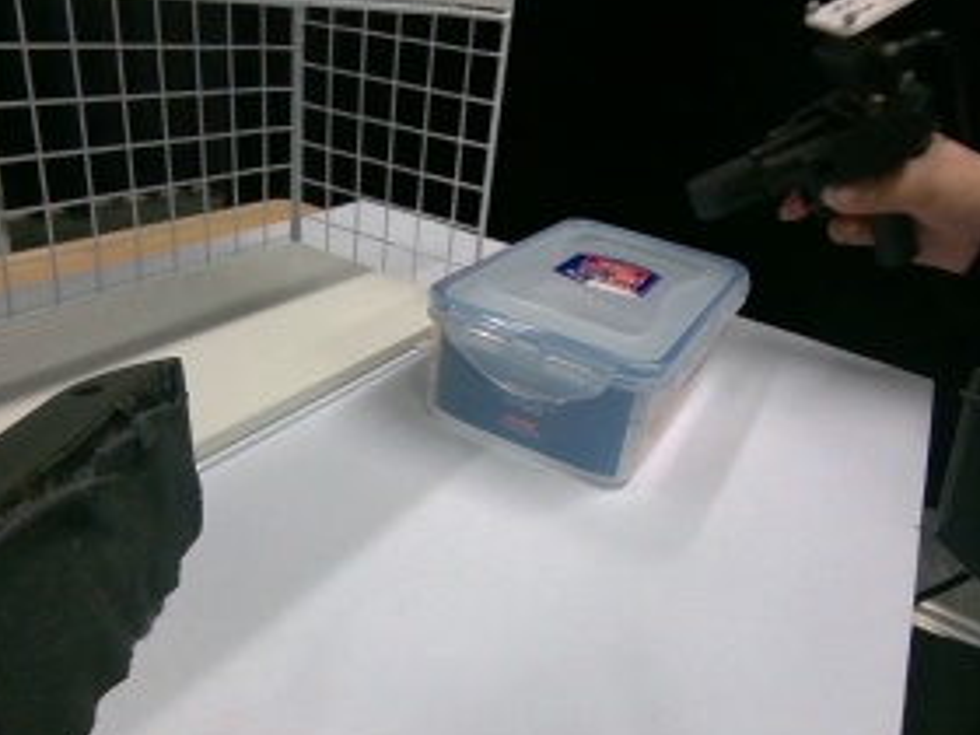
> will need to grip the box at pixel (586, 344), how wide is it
12.6cm wide.
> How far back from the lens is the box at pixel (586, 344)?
33.0cm.
